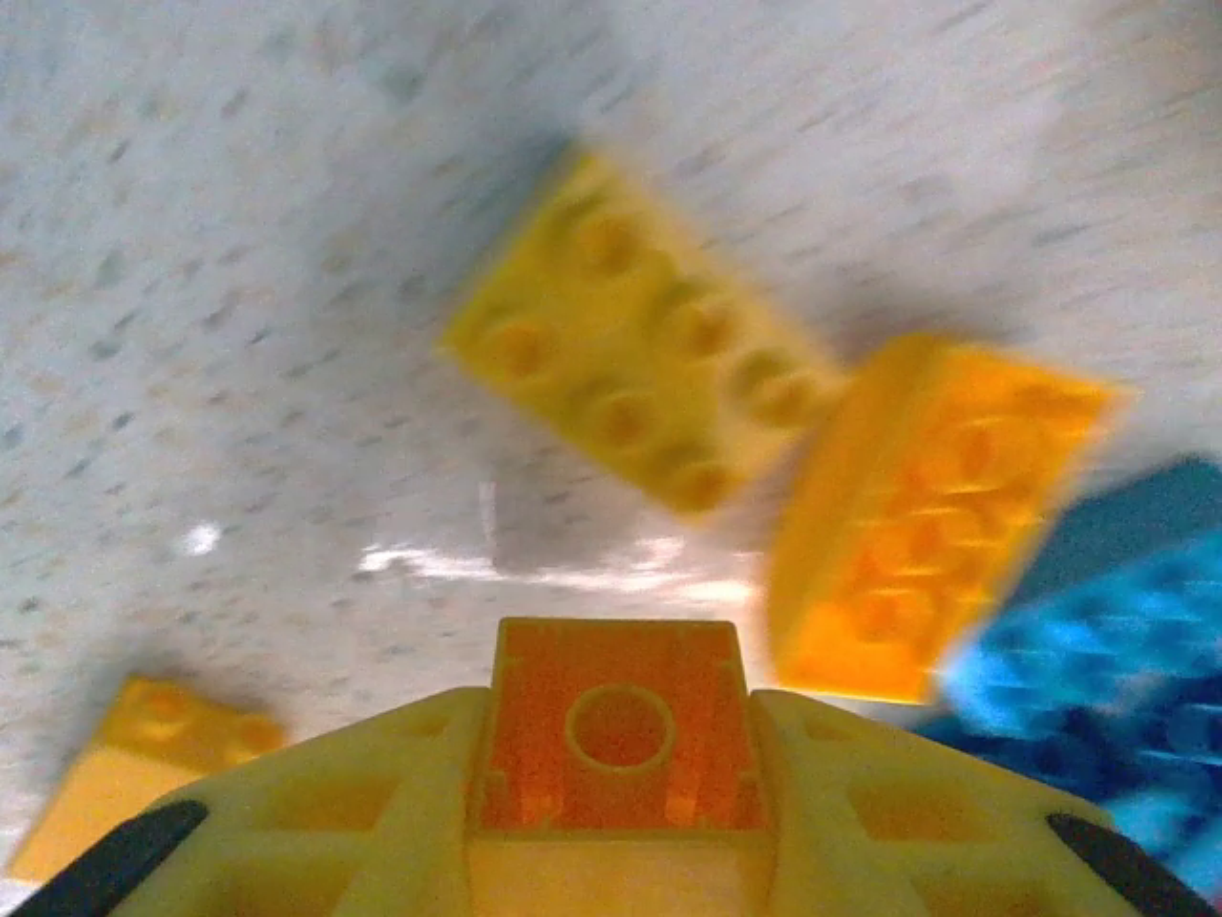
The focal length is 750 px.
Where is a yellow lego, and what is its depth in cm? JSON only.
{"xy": [604, 323], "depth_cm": 9.3}
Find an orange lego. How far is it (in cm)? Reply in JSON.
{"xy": [163, 736], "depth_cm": 12.4}
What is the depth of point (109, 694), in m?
0.133
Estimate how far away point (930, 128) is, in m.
0.107
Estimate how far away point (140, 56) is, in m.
0.089
